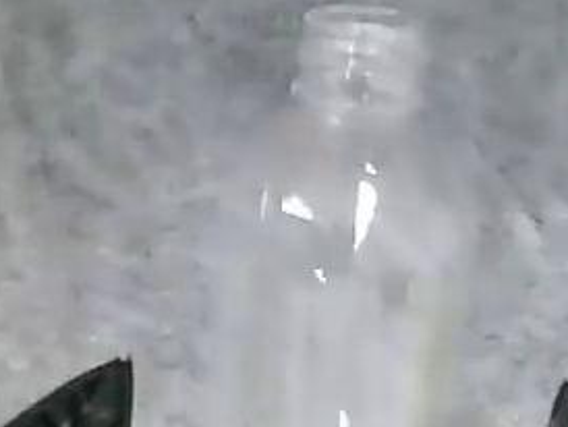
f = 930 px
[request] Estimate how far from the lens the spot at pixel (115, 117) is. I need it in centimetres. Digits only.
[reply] 16.3
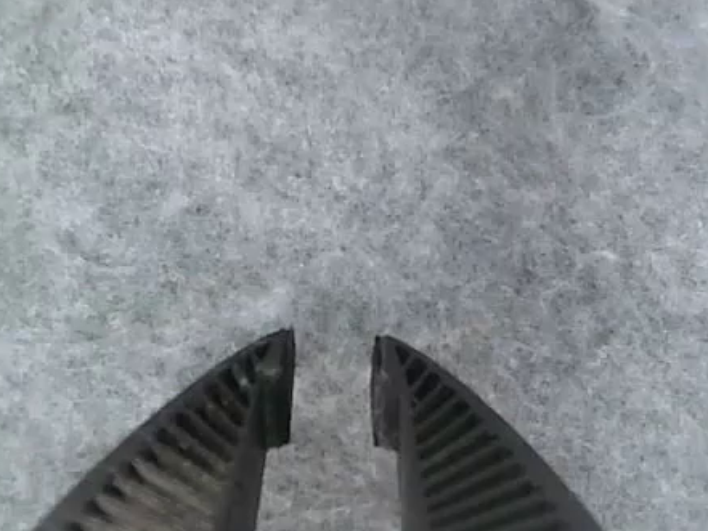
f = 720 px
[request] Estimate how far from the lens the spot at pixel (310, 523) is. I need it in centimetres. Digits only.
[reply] 14.2
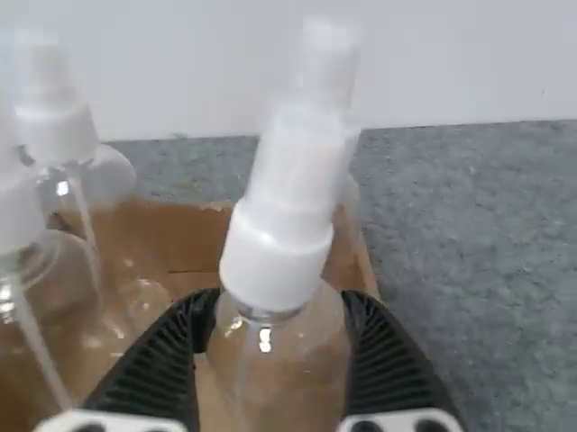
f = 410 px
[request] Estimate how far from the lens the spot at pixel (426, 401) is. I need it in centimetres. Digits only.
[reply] 8.1
